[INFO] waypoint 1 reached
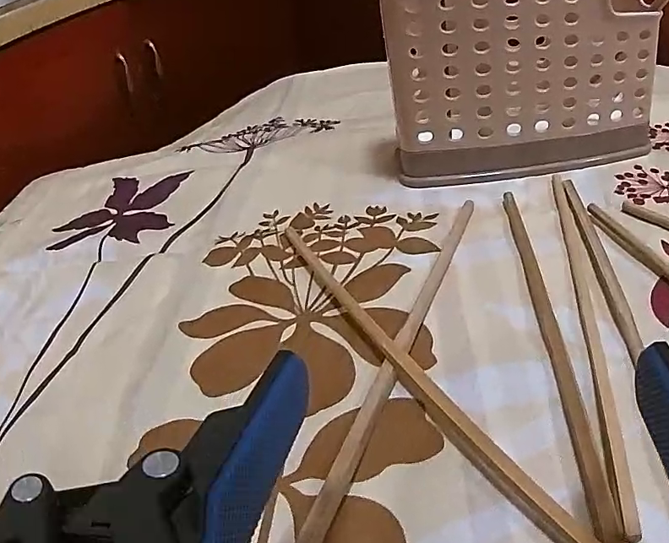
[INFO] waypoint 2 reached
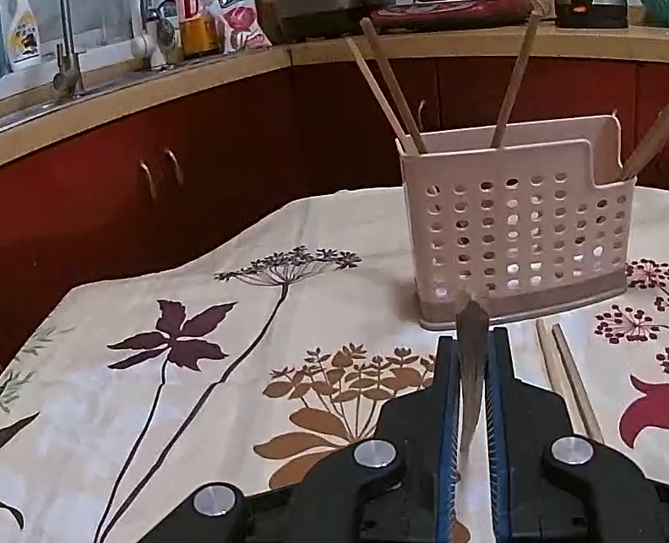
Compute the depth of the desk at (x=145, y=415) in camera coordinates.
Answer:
The desk at (x=145, y=415) sits about 0.376m away.
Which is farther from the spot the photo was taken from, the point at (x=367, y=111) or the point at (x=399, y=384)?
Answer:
The point at (x=367, y=111) is the more distant one.
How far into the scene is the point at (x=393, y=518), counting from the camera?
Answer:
Maybe 0.072m.
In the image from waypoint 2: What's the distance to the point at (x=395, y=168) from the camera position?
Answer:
It's roughly 1.030m from the lens.
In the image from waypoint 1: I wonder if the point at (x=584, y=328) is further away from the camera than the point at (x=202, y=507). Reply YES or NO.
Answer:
YES.
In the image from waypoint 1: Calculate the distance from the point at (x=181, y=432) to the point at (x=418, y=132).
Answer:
About 0.222m, straight-line.
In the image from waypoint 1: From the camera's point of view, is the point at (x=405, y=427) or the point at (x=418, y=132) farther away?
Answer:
The point at (x=418, y=132), I'd say.
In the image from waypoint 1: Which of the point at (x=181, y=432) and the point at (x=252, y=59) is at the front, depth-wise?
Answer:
Looks like the point at (x=181, y=432).
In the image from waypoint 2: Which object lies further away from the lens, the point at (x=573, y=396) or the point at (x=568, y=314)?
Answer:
The point at (x=568, y=314), by depth.
